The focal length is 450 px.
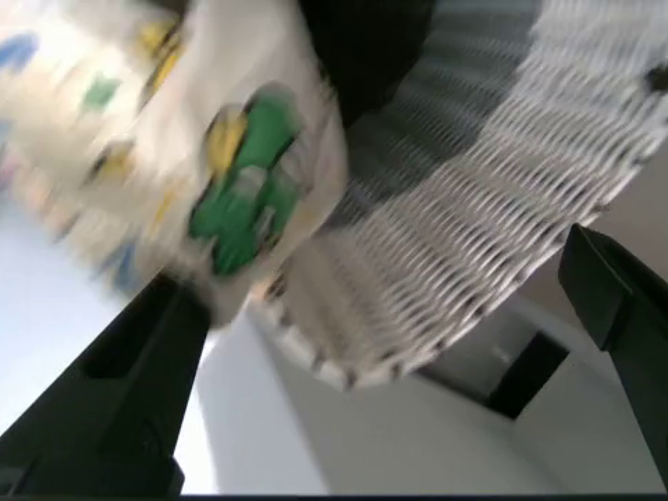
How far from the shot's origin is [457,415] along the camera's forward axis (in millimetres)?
772

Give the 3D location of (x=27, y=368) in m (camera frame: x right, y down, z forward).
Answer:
(-0.431, 0.166, 0.655)

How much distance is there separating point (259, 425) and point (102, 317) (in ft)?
1.094

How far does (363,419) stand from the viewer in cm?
51.6

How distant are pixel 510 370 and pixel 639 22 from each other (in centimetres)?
95.0

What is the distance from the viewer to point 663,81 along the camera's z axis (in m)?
0.261

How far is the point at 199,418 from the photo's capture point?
1.828 ft

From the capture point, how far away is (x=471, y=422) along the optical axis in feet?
2.623

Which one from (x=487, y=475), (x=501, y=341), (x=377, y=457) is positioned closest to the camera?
(x=377, y=457)

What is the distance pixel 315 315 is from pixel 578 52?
0.272m

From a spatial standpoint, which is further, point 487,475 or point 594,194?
point 487,475

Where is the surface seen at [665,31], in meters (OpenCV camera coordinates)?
(0.204, -0.135, 0.259)

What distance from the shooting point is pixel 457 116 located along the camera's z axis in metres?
0.408

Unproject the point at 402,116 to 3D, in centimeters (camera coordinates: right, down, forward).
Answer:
(7.2, -13.7, 45.7)

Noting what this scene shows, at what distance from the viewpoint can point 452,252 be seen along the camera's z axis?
321 millimetres

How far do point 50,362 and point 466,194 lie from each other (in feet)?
2.078

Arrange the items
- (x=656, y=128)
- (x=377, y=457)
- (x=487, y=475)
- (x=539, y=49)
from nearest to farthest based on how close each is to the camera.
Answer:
(x=656, y=128)
(x=539, y=49)
(x=377, y=457)
(x=487, y=475)

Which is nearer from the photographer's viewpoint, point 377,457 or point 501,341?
point 377,457

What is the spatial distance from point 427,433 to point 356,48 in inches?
19.68

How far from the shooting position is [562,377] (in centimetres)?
95.1

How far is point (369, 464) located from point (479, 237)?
26.2cm

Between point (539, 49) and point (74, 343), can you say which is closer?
point (539, 49)

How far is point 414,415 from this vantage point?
0.635 metres
